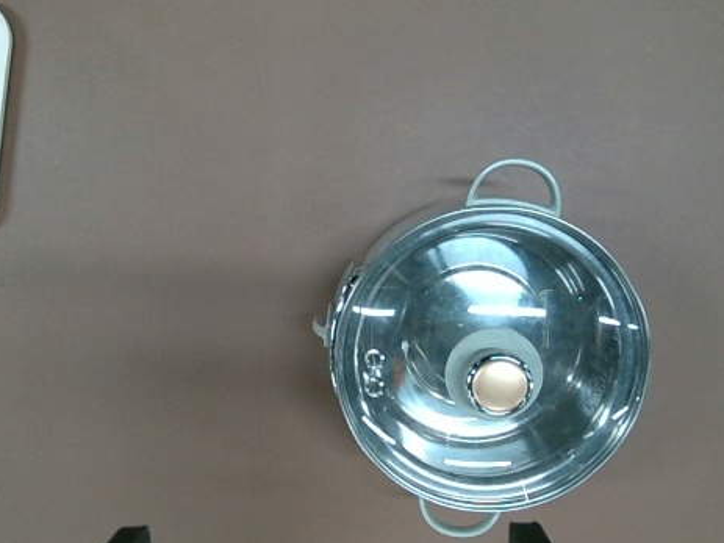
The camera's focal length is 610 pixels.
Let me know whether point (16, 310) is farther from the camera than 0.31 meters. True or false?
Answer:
True
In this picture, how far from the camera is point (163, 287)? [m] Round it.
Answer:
0.61 meters
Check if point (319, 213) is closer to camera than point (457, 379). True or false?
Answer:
False
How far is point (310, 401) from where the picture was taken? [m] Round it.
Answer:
0.61 meters
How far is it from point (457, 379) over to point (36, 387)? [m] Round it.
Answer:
0.46 meters
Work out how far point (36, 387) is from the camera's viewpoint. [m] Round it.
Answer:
0.63 meters
